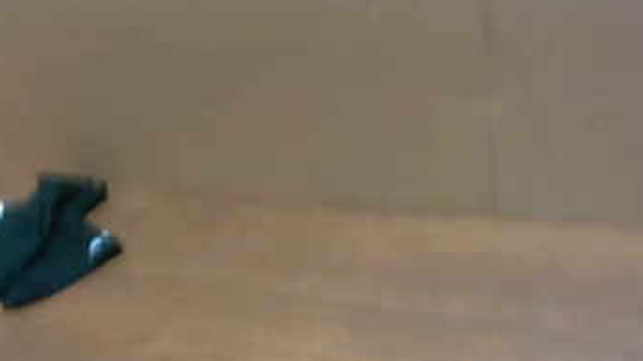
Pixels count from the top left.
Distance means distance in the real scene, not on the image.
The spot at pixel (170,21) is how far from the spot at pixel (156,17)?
1.7 cm
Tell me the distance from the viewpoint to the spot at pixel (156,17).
66.3 cm
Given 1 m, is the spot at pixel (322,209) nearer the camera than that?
Yes
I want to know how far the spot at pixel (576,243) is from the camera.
59.6 cm
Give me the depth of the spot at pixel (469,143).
62.1 cm
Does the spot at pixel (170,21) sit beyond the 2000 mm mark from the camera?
No
